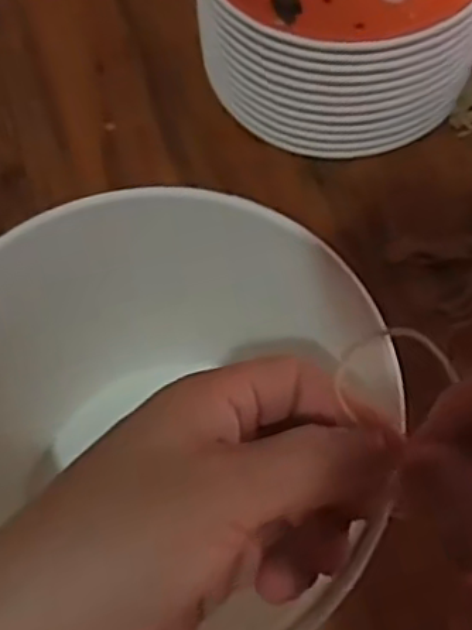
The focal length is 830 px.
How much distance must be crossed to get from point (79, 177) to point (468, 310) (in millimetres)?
225

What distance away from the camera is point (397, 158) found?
46.7 cm

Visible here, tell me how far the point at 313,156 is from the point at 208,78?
0.08 m

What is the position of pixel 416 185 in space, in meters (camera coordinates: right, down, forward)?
(0.101, -0.073, 0.457)

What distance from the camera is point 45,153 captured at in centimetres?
47.6

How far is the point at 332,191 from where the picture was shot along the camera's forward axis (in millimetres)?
453

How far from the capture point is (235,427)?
24.3 cm

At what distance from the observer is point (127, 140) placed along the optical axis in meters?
0.48

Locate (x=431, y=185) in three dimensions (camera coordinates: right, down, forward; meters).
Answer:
(0.110, -0.073, 0.456)

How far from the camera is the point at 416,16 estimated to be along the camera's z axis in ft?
1.25

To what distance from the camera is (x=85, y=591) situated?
0.645ft

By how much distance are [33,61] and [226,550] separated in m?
0.38

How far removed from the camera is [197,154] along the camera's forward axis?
1.546 feet

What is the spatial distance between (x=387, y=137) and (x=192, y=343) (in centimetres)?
16.4

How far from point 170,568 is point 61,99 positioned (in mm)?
354

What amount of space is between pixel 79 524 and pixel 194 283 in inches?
7.82

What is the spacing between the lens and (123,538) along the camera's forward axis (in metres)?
0.20

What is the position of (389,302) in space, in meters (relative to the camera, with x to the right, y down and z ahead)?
(0.079, -0.007, 0.425)
